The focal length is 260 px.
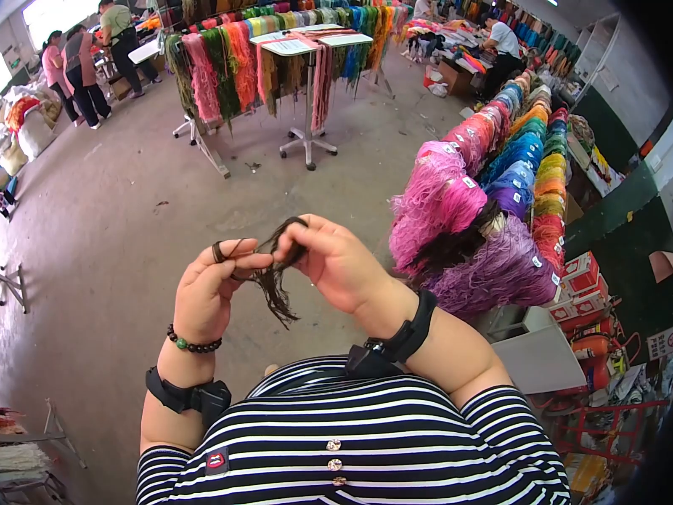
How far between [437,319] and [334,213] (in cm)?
145.0

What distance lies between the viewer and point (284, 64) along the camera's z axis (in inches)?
51.19

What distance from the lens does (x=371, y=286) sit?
0.260 m

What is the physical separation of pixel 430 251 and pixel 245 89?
1.359 meters

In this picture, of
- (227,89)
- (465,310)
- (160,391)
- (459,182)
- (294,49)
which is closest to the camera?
(160,391)

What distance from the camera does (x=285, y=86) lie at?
149.7 cm

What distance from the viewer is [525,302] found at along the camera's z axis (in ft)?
1.604

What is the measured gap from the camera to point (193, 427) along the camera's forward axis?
232mm

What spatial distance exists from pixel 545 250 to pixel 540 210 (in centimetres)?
27.8

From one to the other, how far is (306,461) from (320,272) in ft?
0.692

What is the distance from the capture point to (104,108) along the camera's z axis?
6.312ft

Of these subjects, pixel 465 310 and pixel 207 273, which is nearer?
pixel 207 273

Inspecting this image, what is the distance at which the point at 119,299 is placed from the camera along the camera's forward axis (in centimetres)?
126.6

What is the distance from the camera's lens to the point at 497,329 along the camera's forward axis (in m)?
1.517

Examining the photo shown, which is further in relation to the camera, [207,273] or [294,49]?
[294,49]

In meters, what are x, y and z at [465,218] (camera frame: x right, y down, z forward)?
(0.280, -0.073, 0.509)

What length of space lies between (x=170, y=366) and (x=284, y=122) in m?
2.042

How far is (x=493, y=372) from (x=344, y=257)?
255 mm

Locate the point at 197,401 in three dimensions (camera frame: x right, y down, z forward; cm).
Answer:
(-16.5, 18.4, 24.5)

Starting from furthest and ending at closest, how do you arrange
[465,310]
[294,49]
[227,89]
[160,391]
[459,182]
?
[227,89], [294,49], [465,310], [459,182], [160,391]

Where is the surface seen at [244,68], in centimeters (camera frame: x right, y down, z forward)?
(-48.5, -104.4, 112.2)

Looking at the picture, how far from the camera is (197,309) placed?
23.3cm
